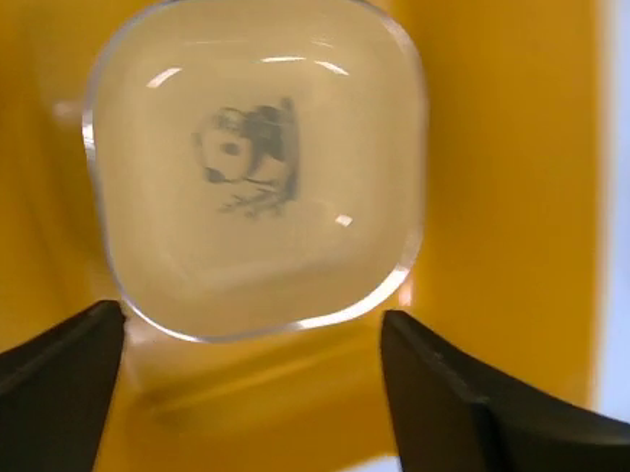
<question>how far r the fingers from the cream plate @ 253,132
I need it in centimeters.</question>
<answer>12.5 cm</answer>
